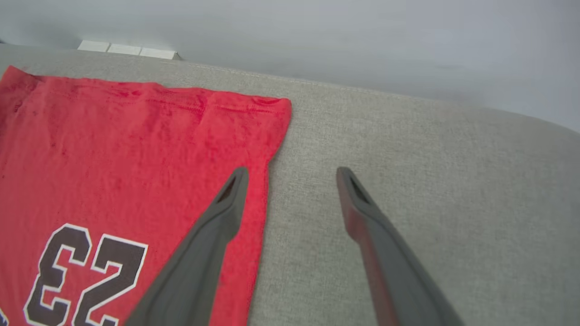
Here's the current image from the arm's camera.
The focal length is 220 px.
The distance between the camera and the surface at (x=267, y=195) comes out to 191 millimeters.
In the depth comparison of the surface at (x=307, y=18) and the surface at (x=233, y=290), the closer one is the surface at (x=233, y=290).
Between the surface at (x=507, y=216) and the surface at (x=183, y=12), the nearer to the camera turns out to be the surface at (x=507, y=216).
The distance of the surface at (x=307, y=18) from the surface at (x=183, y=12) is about 204 millimeters.
